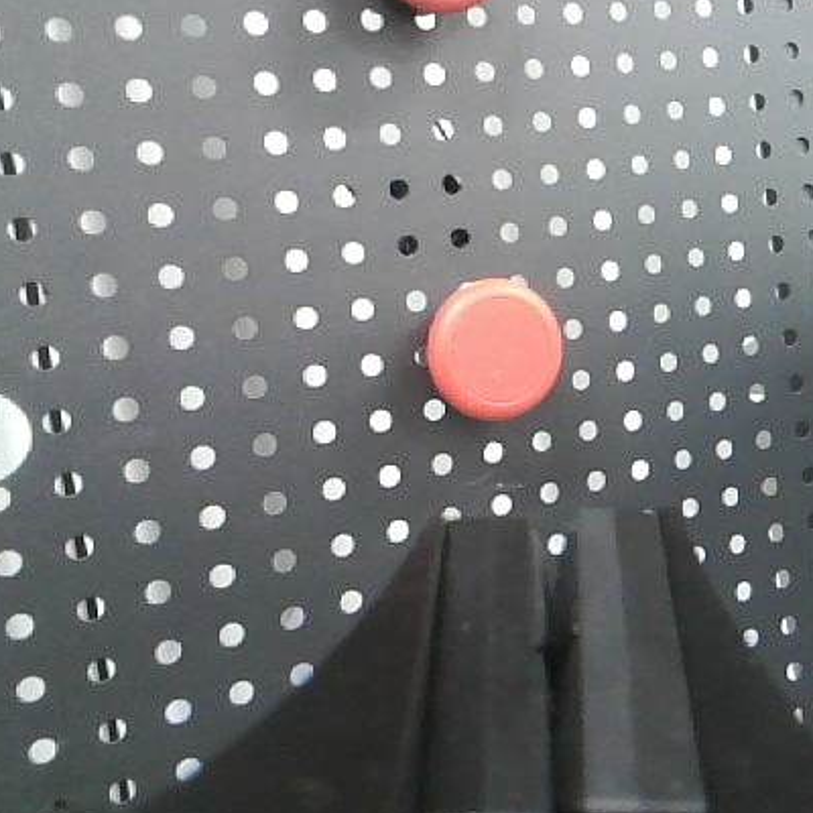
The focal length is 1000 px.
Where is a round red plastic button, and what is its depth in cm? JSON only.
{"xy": [494, 346], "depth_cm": 27.3}
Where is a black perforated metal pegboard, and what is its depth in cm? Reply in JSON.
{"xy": [777, 66], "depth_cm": 33.6}
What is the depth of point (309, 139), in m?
0.272
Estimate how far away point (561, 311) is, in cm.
30.4
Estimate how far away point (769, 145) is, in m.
0.336
